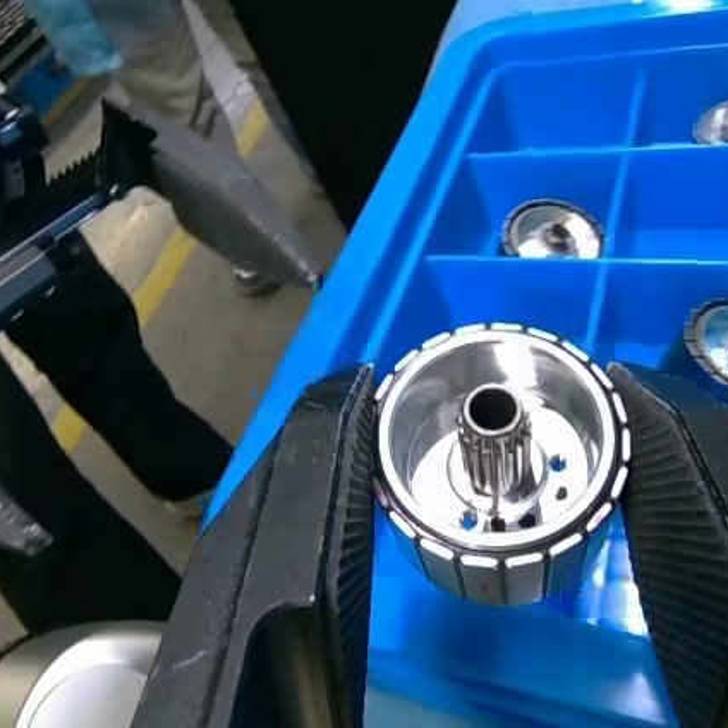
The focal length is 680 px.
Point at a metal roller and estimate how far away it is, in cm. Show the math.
Location: (503, 443)
Endpoints: (500, 603), (505, 325)
Size in pixels = sqrt((505 - 500)**2 + (603 - 325)**2) = 278 px
Real size ~ 3.7 cm
Depth = focal length * real size / size in pixels = 680 * 3.7 / 278 = 9.1 cm
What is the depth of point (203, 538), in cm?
6.6
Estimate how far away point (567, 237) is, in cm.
20.5
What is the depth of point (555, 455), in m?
0.092
